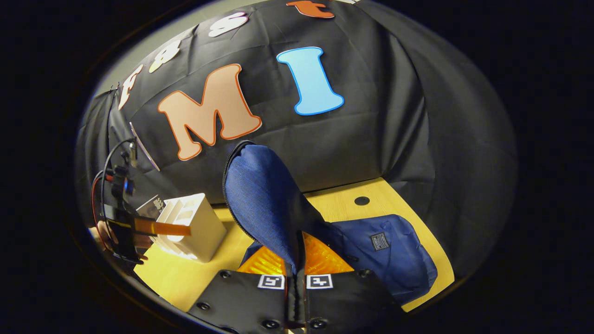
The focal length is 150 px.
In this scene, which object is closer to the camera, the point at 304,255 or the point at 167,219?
the point at 304,255

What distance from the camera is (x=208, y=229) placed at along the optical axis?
0.469 metres

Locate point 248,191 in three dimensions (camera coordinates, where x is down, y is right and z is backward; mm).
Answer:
(8, -33, -111)

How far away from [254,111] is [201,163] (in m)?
0.327

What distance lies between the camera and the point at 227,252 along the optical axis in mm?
456

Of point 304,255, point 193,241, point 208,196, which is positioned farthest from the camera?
point 208,196

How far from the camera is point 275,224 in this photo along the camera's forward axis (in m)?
0.104

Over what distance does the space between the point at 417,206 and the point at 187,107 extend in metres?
1.157

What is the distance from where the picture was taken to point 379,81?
0.432m

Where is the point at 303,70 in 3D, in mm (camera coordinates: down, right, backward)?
(-461, 41, -417)

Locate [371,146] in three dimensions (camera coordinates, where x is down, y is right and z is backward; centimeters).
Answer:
(-16.8, 33.3, -57.1)

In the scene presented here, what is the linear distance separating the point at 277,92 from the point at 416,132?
65.1 centimetres

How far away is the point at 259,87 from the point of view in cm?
43.7

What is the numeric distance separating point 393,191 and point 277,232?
0.610 metres

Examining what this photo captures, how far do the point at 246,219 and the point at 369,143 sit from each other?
0.617 meters

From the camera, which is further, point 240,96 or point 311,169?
point 311,169

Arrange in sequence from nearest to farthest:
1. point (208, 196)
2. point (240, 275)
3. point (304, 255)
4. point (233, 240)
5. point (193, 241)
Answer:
1. point (240, 275)
2. point (304, 255)
3. point (193, 241)
4. point (233, 240)
5. point (208, 196)

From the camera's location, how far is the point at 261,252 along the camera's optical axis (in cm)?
10.2

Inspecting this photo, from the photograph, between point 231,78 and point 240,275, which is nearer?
point 240,275

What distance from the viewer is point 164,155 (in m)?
0.522

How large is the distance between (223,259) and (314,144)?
58.0 centimetres

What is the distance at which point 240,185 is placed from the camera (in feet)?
0.368

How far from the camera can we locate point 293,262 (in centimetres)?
8.7
